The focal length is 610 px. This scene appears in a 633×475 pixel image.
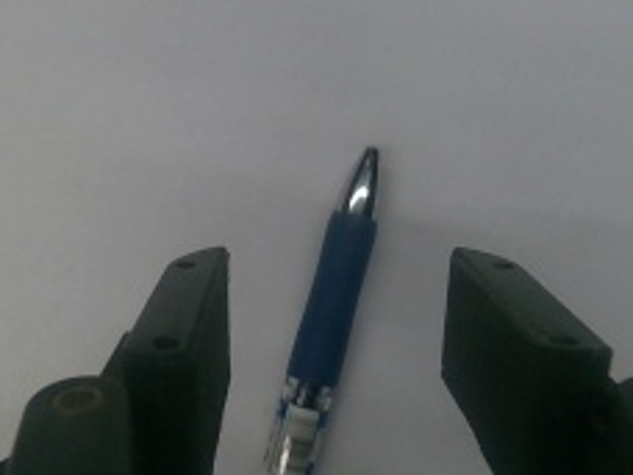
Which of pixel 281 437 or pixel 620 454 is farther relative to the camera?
pixel 281 437

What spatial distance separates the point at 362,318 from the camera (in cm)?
14.2

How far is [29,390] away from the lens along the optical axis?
140 mm

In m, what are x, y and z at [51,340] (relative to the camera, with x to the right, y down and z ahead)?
(-0.064, 0.025, 0.141)

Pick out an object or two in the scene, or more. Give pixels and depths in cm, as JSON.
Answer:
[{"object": "blue pen", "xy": [326, 329], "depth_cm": 13.3}]

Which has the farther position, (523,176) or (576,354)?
(523,176)

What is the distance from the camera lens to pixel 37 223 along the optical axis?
14.3 centimetres

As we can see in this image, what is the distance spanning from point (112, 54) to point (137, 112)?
1.6 centimetres

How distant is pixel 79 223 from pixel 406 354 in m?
0.084

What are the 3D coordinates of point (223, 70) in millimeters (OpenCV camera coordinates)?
(-22, -40, 145)

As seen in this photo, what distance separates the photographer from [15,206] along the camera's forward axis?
0.468 feet

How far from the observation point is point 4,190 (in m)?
0.143

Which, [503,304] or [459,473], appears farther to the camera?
[459,473]

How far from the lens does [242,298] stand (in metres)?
0.142

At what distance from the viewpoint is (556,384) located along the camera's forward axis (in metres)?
0.073

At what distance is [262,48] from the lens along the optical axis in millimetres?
145

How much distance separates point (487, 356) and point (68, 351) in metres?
0.100
